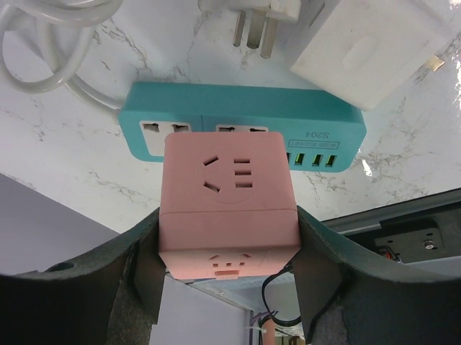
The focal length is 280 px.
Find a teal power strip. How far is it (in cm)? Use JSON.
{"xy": [322, 129], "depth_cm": 17.4}
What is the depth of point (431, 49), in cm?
13.0
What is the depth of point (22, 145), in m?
0.255
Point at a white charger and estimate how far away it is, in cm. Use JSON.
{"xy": [357, 48], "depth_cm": 13.2}
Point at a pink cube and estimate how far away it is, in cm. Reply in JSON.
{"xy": [229, 226], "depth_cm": 11.3}
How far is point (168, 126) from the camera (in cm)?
18.1
